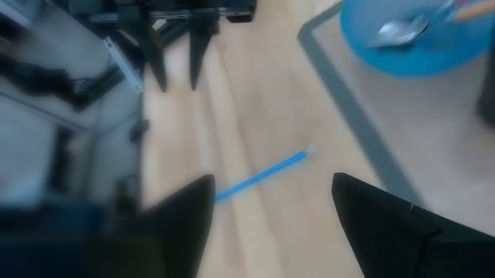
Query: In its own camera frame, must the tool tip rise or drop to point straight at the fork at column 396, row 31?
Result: Up
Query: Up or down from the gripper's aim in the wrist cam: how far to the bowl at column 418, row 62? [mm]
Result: 42 millimeters up
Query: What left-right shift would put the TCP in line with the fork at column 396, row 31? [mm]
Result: 182 millimeters to the right
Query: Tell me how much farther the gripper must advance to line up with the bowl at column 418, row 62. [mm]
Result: About 180 millimeters
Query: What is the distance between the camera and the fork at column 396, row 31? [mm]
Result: About 323 millimeters
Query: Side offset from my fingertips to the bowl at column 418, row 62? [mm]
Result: 169 millimeters to the right
